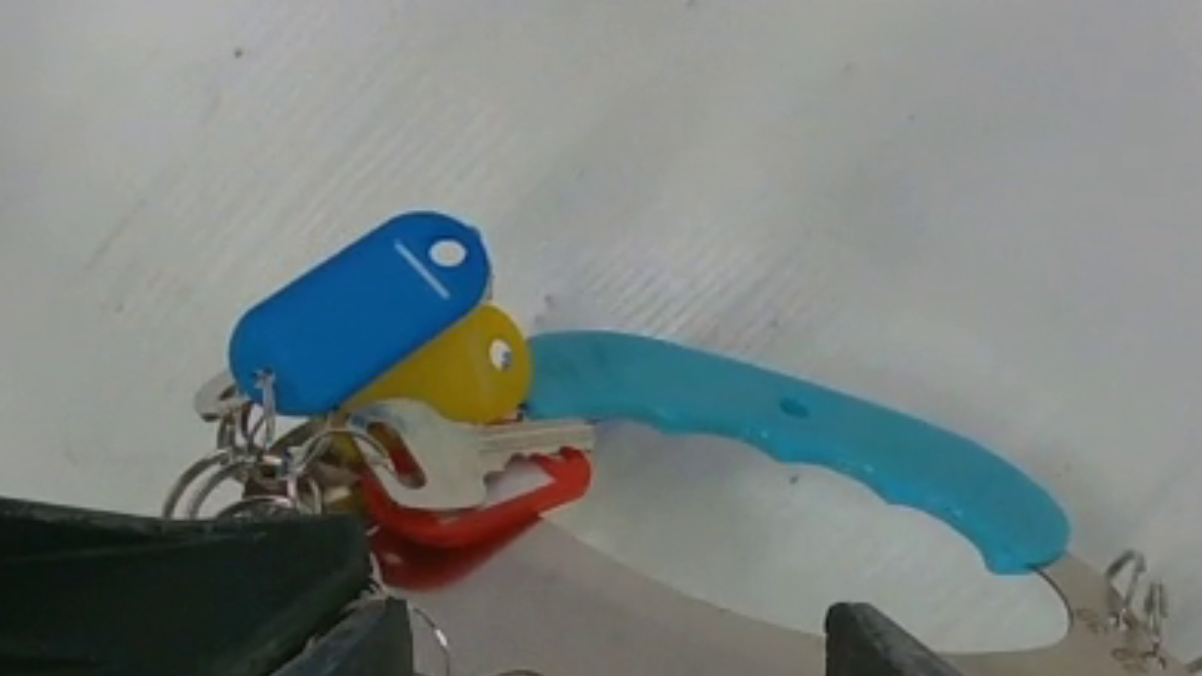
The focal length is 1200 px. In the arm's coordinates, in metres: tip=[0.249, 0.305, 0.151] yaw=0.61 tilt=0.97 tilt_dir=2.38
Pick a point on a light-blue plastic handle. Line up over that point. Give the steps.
Light-blue plastic handle: at (594, 377)
Going straight down, the gripper lands at: (778, 589)
Offset right in the image ≈ -0.028 m
Offset up in the image ≈ 0.044 m
Image right, in the arm's axes = (cos(yaw), sin(yaw)) = (cos(0.61), sin(0.61)) = (0.820, 0.573)
Image up, in the arm's axes = (-sin(yaw), cos(yaw)) = (-0.573, 0.820)
Move = offset right × image right + offset up × image up = -0.028 × (0.820, 0.573) + 0.044 × (-0.573, 0.820) = (-0.048, 0.020) m
New position = tip + move = (0.249, 0.305) + (-0.048, 0.020) = (0.201, 0.325) m
Distance to move = √((-0.048)² + 0.020²) = 0.052 m
Lined up already (within 0.02 m)? 0.052 ≥ 0.02, so no
